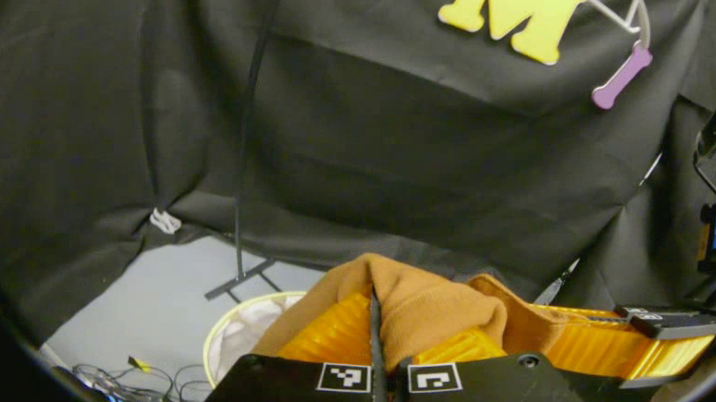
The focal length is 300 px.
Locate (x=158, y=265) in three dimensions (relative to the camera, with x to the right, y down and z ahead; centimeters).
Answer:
(-81.4, 33.0, 98.4)

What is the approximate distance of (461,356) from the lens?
0.081 m

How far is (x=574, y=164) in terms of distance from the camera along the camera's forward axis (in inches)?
28.73

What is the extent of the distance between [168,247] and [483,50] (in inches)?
52.94

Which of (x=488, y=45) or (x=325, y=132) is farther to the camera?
(x=325, y=132)

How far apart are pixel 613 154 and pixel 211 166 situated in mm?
1309

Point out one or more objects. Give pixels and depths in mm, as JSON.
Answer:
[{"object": "brown garment", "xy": [409, 299], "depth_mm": 114}, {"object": "rack pole", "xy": [260, 52], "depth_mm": 470}]

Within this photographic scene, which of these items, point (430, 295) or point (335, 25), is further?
point (335, 25)

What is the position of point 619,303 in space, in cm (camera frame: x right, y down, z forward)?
(89.0, 47.5, 68.4)

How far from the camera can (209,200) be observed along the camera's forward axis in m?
0.993

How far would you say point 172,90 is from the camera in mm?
712

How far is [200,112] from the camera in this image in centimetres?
77.9

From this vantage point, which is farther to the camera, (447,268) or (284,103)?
(447,268)

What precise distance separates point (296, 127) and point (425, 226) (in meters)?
0.528

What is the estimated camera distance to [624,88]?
52.2 centimetres

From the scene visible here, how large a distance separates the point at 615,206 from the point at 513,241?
41.0 centimetres

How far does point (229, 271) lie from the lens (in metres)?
1.048

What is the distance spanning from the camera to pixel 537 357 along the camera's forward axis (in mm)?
64
